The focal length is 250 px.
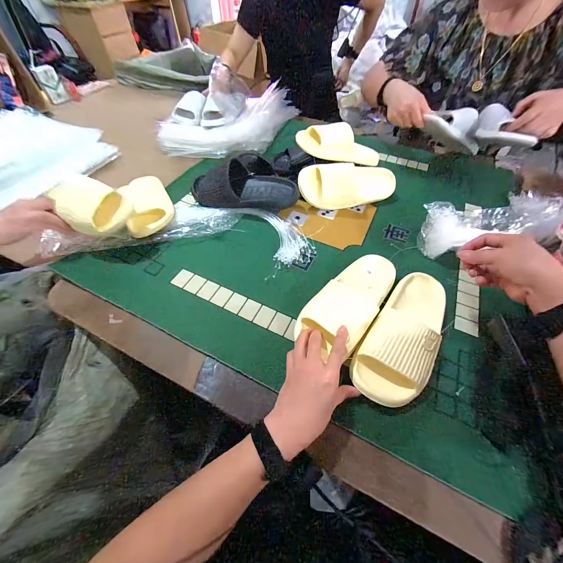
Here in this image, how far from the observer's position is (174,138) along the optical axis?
0.755m

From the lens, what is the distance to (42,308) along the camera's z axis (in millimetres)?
444

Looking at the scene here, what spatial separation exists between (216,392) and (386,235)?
0.481m

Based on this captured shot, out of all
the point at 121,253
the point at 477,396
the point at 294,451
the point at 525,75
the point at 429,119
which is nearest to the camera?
the point at 294,451

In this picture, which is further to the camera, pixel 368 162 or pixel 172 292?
pixel 368 162

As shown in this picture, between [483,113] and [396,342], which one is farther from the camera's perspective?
[483,113]

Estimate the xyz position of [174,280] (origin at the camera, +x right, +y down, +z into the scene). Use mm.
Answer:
(-209, -3, 491)

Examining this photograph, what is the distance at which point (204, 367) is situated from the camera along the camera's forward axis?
1.317 feet

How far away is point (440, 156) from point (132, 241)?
870mm

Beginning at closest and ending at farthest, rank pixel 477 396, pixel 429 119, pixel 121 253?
pixel 477 396, pixel 121 253, pixel 429 119

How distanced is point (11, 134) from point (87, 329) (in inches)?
29.36

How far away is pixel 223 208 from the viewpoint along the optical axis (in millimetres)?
593

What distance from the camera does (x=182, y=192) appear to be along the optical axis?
2.160 feet

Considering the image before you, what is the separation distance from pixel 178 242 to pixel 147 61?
1136mm

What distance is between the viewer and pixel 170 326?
0.438 metres

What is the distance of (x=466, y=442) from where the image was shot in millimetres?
345

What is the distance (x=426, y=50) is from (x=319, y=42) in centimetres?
51.1

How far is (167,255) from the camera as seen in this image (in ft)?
1.702

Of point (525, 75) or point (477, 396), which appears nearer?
point (477, 396)

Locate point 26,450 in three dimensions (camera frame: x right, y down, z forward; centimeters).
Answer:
(-36.2, 23.9, 35.7)

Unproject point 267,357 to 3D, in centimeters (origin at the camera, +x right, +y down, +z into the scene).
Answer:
(-2.2, 12.3, 40.9)

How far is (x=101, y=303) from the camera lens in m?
0.456

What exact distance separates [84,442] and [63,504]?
75mm
